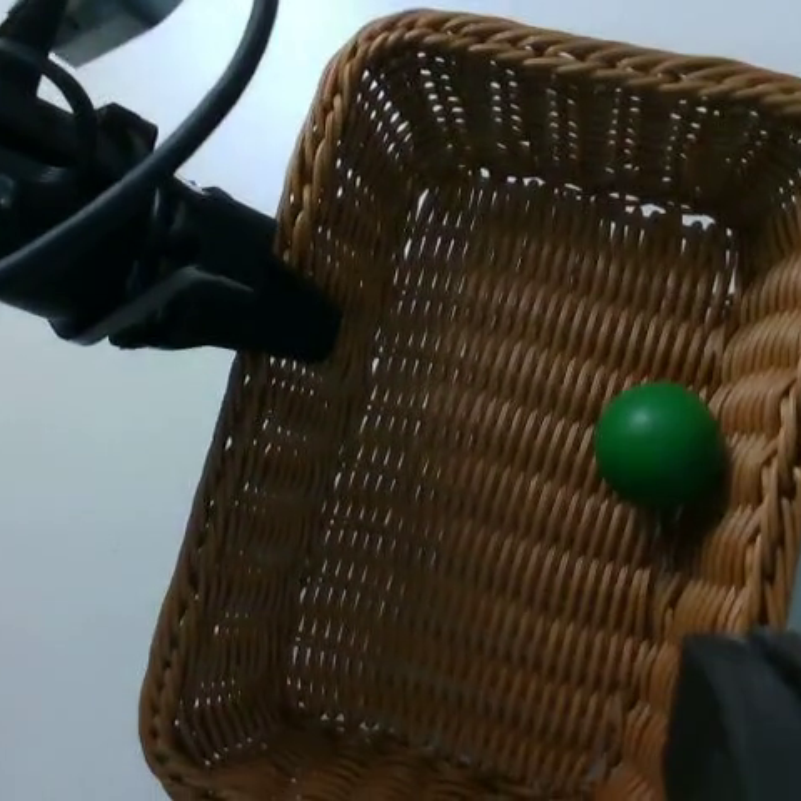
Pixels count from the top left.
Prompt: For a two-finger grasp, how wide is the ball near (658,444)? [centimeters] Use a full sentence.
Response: To grasp the ball near (658,444), the gripper must open about 4.6 centimeters.

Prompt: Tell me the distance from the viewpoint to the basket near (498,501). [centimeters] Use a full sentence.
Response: The distance from the camera to the basket near (498,501) is 42.4 centimeters.

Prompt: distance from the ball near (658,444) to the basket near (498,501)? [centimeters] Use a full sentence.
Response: Going straight from the ball near (658,444) to the basket near (498,501) covers 7.8 centimeters.

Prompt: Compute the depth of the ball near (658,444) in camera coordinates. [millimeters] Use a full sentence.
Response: Looking through the camera, the ball near (658,444) is about 369 millimeters away.

